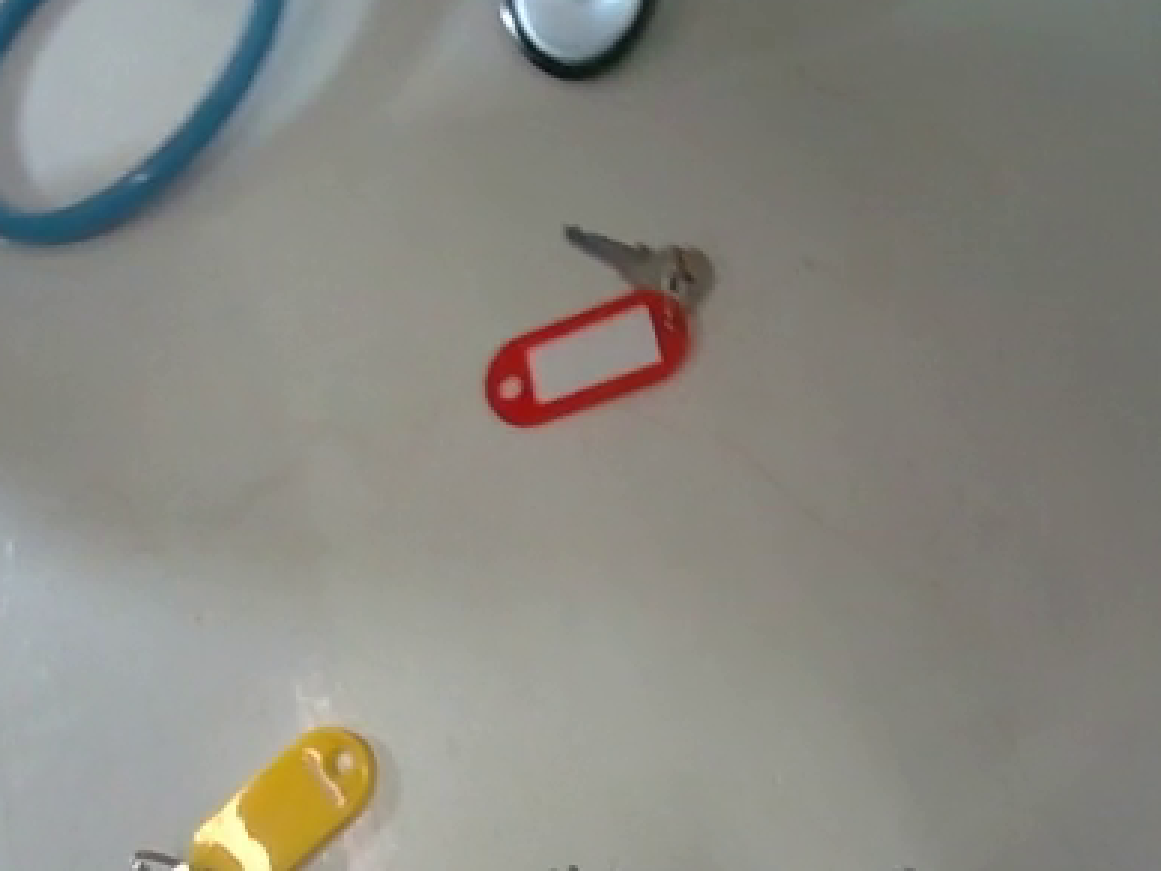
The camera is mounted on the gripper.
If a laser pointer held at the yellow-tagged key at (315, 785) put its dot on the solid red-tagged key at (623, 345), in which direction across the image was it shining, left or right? Right
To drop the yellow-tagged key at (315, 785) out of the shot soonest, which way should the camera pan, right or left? Right
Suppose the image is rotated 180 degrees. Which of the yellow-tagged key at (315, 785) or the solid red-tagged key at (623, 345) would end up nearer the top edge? The yellow-tagged key
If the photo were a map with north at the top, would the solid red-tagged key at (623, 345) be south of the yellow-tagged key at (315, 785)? No
